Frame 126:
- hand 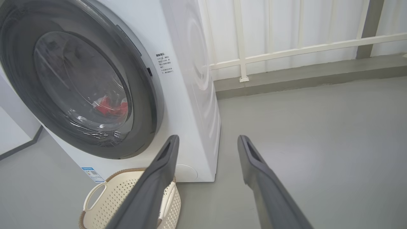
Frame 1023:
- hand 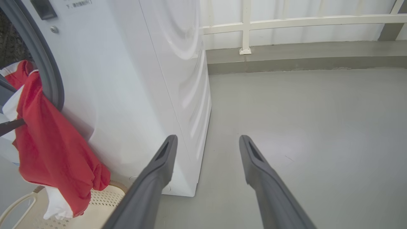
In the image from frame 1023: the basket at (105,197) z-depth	41.1 cm
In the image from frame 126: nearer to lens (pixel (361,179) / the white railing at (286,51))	pixel (361,179)
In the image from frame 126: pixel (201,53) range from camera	57.1 cm
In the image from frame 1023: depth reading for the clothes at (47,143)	24.3 cm
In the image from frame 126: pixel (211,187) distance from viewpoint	58.8 cm
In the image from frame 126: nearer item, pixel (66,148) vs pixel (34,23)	pixel (34,23)
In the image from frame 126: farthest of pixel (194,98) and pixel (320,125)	pixel (320,125)
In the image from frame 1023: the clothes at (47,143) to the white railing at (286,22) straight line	110.1 cm
